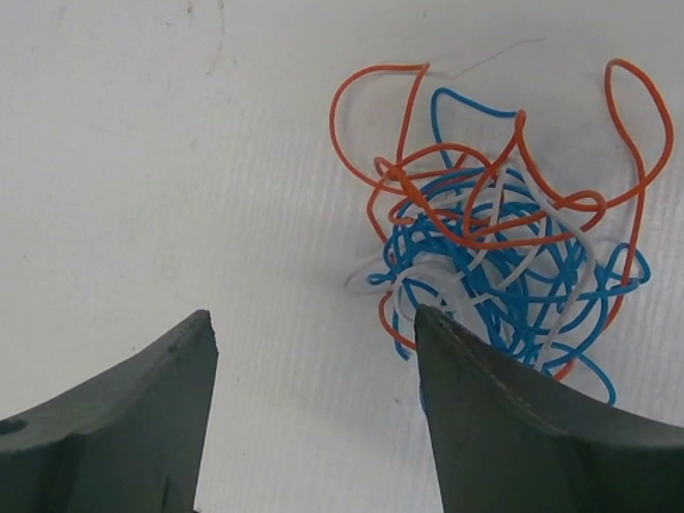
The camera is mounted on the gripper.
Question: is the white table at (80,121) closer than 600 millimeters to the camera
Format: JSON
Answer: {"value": true}

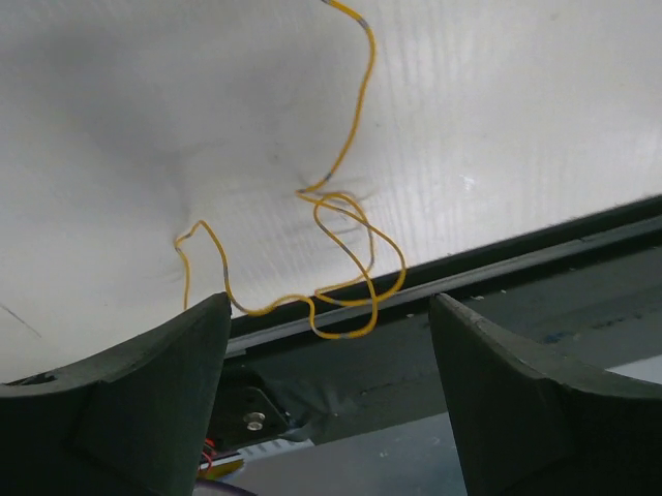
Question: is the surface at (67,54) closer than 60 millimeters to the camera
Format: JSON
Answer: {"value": false}

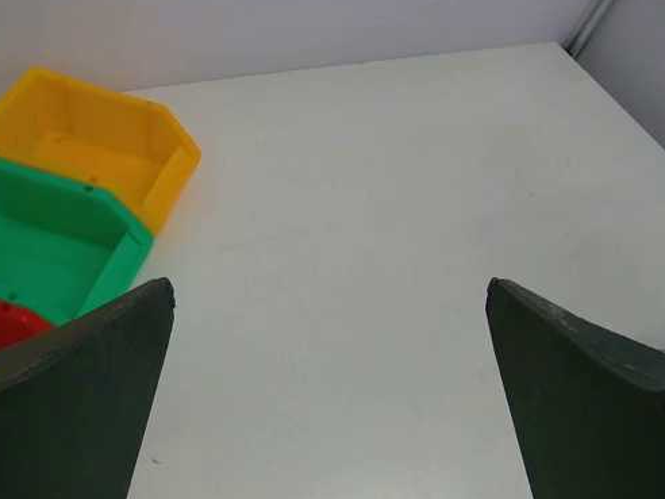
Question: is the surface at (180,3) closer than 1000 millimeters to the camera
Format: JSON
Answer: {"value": true}

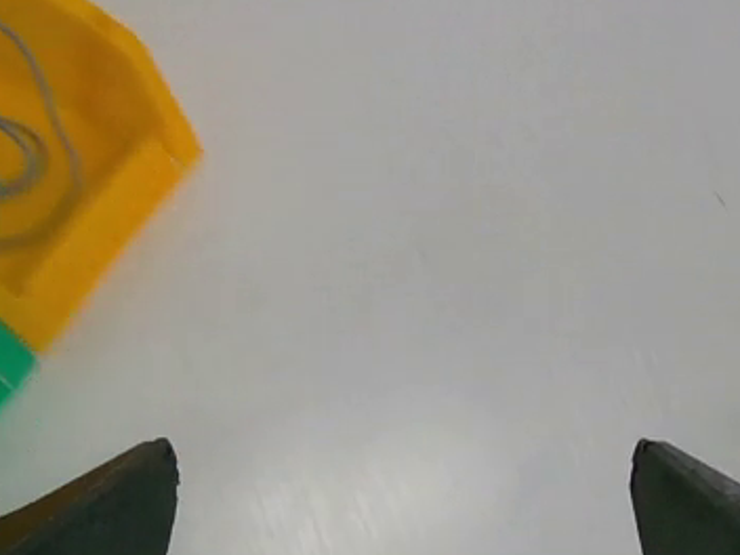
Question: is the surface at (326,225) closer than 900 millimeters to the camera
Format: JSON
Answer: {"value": true}

